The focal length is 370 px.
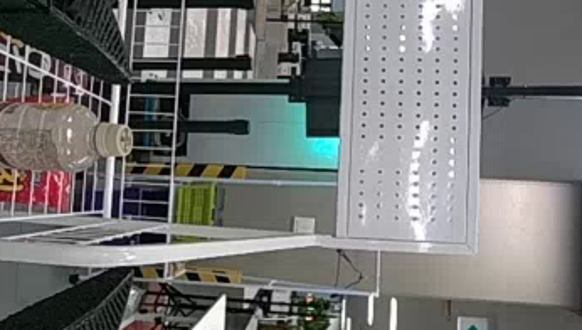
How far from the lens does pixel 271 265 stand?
7.022 ft

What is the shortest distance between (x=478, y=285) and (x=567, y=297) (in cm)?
46.9

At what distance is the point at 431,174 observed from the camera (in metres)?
0.502

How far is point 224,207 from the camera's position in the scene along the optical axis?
2201mm

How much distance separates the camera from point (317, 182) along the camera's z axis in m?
1.928

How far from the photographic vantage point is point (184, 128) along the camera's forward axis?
1.753 meters

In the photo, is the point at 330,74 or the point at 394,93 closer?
the point at 394,93

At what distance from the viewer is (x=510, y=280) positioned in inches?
80.65

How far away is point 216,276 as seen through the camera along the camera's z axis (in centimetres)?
213.3

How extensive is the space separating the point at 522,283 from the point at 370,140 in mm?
2043

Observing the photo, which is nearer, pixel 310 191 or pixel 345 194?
pixel 345 194

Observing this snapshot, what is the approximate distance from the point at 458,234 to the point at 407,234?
6.5 cm

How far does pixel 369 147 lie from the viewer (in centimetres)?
51.5

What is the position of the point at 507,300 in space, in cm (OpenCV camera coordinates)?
(119.5, 75.1, 203.8)

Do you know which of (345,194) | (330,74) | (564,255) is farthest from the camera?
(564,255)

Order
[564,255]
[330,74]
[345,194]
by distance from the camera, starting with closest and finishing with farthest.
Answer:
[345,194]
[330,74]
[564,255]

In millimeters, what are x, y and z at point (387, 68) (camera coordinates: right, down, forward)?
(136, -137, 525)

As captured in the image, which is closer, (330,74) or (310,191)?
(330,74)

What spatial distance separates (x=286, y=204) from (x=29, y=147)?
1.901 metres

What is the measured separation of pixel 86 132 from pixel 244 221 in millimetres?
1907

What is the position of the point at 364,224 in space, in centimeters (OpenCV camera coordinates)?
(9.9, 8.1, 50.0)

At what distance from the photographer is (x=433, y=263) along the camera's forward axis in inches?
81.94

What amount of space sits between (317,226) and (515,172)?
1.433m
